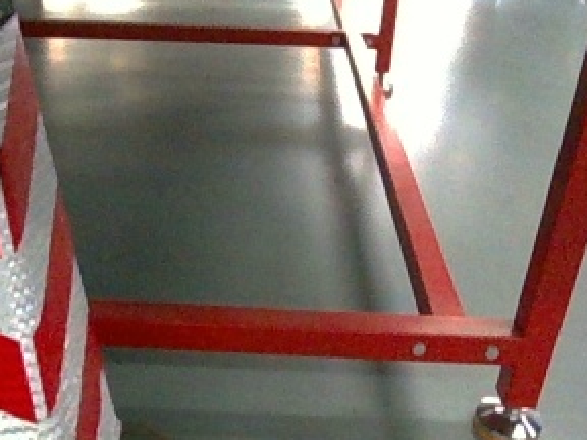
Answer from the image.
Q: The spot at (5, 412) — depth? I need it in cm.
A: 56.2 centimeters
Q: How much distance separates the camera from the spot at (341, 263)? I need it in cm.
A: 130.7 centimeters
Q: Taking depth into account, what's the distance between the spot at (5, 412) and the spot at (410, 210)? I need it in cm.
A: 73.0 centimeters
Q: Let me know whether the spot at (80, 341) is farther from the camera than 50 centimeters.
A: Yes
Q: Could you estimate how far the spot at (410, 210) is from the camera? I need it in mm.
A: 1174 millimeters
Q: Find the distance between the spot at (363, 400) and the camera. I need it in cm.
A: 101.1 centimeters
